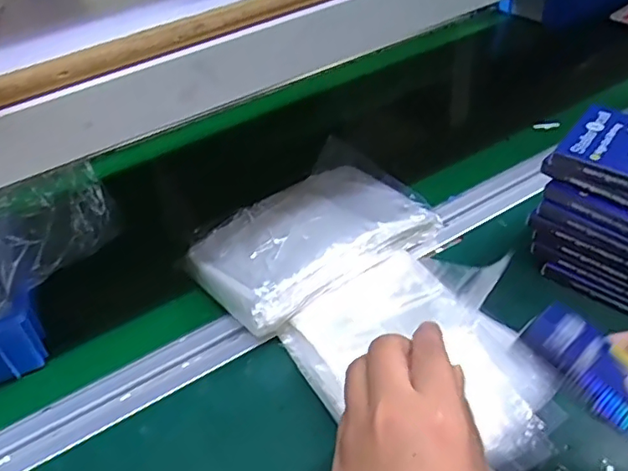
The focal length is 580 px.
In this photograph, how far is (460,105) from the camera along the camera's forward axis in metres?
1.067

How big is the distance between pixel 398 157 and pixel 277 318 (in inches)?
33.60

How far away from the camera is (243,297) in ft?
1.381

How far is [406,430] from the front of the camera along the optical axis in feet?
0.794

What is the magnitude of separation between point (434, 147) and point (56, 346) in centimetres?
79.2

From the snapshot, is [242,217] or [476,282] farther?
[242,217]

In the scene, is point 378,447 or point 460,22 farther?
point 460,22

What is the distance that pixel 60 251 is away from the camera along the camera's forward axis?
0.416 m

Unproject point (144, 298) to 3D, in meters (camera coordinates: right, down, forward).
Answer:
(-0.241, 0.090, 0.828)

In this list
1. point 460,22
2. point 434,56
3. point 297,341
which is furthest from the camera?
point 434,56

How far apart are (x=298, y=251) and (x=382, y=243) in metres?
0.072

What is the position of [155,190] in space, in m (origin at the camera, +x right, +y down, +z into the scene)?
(-0.221, -0.062, 0.811)

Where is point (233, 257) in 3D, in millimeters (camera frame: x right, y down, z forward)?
(-63, 17, 452)

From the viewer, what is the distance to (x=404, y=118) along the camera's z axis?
3.668ft

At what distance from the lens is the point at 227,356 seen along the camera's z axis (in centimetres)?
43.6

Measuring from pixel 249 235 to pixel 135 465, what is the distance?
0.187 metres

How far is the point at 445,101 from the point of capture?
105.9 cm

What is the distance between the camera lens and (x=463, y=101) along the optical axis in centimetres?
105.9

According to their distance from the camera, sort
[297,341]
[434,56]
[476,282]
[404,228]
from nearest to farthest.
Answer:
[476,282], [297,341], [404,228], [434,56]

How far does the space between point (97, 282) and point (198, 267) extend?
0.399 meters

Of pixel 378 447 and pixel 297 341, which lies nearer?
pixel 378 447

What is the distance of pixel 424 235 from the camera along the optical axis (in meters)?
0.502

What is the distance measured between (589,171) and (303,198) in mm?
226
